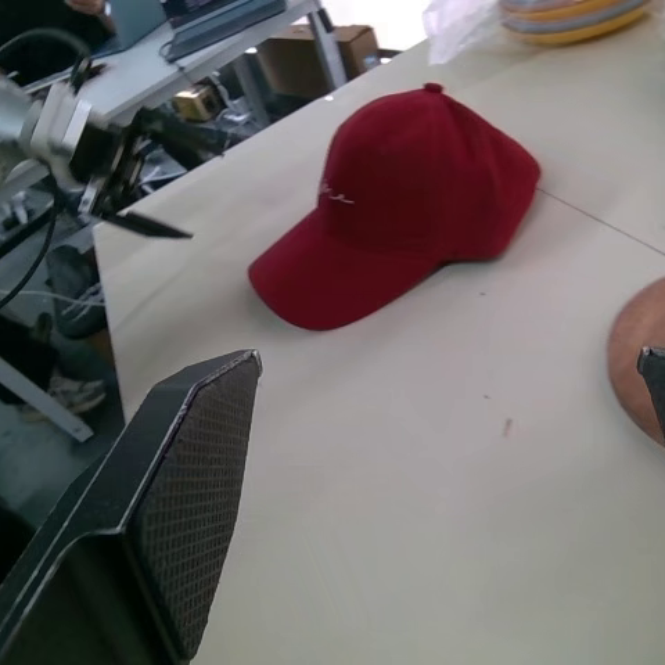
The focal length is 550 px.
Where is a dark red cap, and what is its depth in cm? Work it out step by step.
Location: (427, 187)
Edge pixels: (332, 329), (472, 111)
Apparent size = sqrt((472 - 332)^2 + (329 - 111)^2) = 259 px
Physical size ≈ 19.6 cm
Distance from the camera = focal length * physical size / apparent size = 550 * 19.6 / 259 = 41.6 cm
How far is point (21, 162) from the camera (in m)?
0.433
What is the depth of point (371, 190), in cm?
41.7
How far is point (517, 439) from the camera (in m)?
0.302
